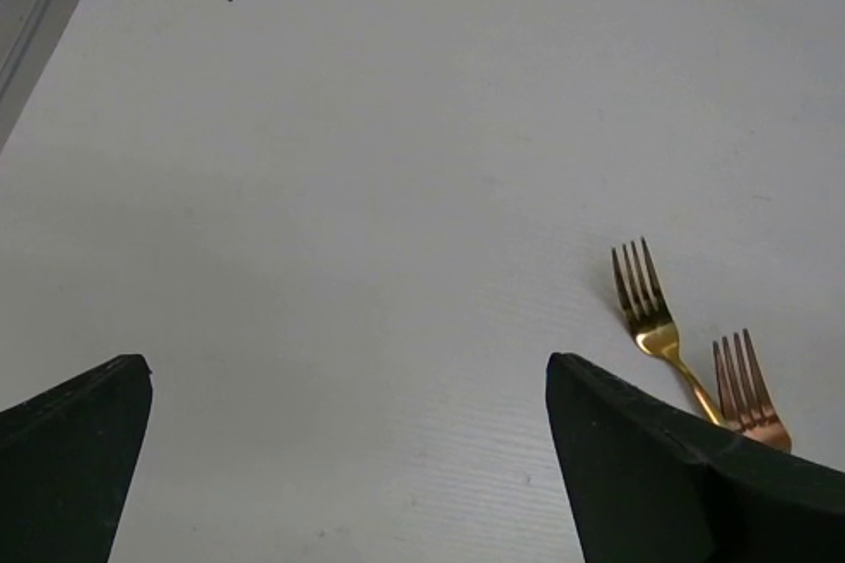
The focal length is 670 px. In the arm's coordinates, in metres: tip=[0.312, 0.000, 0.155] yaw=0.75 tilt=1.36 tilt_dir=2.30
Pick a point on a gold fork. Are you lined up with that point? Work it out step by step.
Gold fork: pixel (750, 413)
Spot straight below the gripper: (329, 493)
Error right in the image ~ 0.192 m
Error up in the image ~ 0.036 m
Image right, in the arm's axes = (cos(yaw), sin(yaw)) = (cos(0.75), sin(0.75)) = (0.732, 0.682)
Image up, in the arm's axes = (-sin(yaw), cos(yaw)) = (-0.682, 0.732)
Move = error right * image right + error up * image up = 0.192 * (0.732, 0.682) + 0.036 * (-0.682, 0.732) = (0.116, 0.157) m
Goal = tip + move = (0.312, 0.000) + (0.116, 0.157) = (0.428, 0.157) m
Length of the move = sqrt(0.116**2 + 0.157**2) = 0.195 m
Lined up (within 0.02 m)? 0.195 >= 0.02, so no
